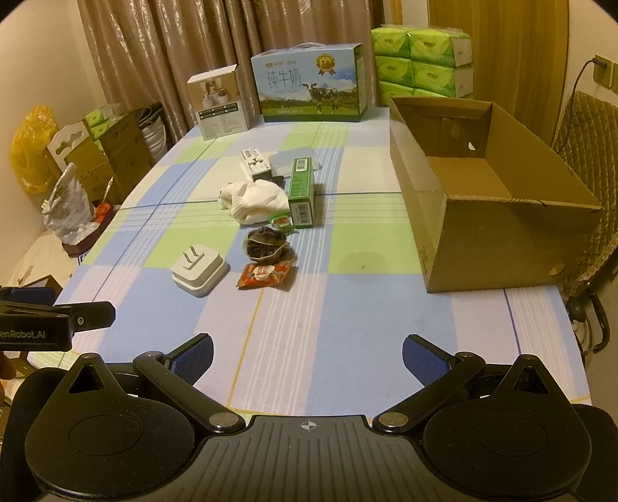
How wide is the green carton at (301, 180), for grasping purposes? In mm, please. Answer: around 34 millimetres
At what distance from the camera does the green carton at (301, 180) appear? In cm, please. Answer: around 40.5 centimetres
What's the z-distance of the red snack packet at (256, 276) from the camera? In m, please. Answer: around 0.343 metres
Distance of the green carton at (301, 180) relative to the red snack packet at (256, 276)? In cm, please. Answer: around 15.8 centimetres
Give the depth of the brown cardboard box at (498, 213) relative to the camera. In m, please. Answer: around 0.219 metres
